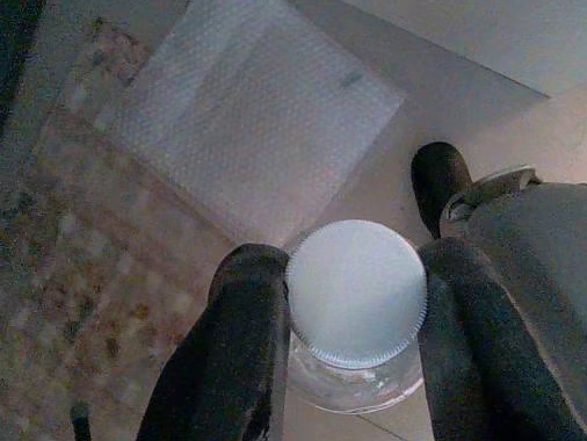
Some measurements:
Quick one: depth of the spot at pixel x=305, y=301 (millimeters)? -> 88
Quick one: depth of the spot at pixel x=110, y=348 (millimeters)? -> 716
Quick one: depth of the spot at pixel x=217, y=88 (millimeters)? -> 623
